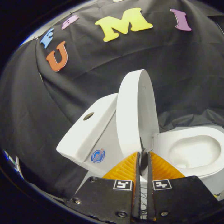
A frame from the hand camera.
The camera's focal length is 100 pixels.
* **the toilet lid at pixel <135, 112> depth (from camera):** 13 cm
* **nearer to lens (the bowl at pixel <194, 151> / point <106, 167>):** Point <106, 167>
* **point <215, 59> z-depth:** 38 cm
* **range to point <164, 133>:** 46 cm
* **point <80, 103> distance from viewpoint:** 105 cm
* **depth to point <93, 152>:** 24 cm
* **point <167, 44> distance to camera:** 52 cm
